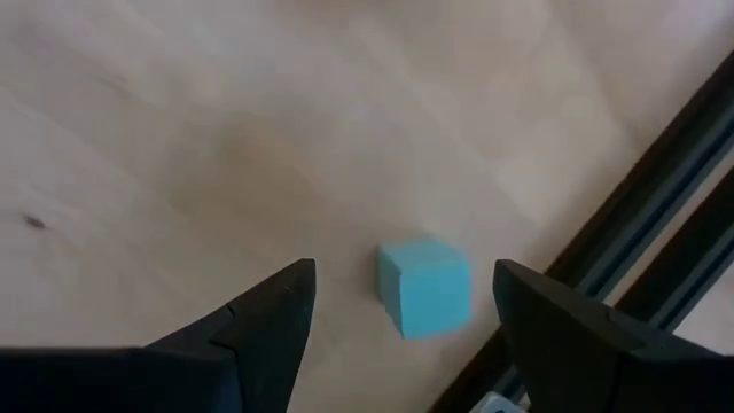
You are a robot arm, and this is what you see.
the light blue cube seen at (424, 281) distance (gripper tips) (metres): 0.035
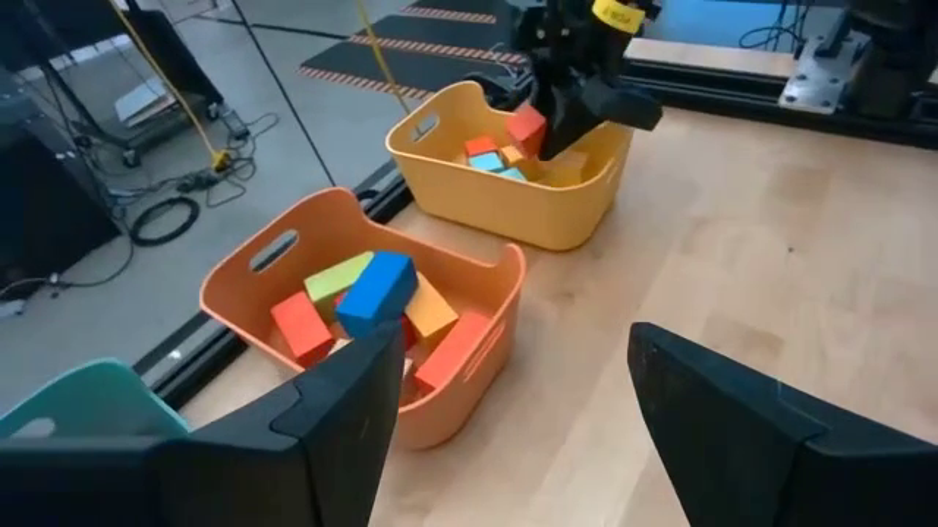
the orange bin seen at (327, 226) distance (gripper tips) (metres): 0.325
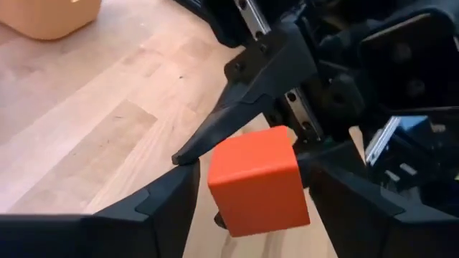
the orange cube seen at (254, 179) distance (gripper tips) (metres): 0.025
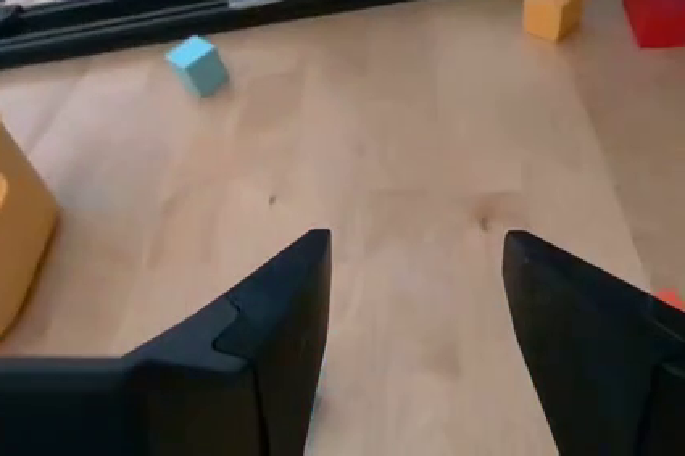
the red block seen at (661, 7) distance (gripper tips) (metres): 0.307
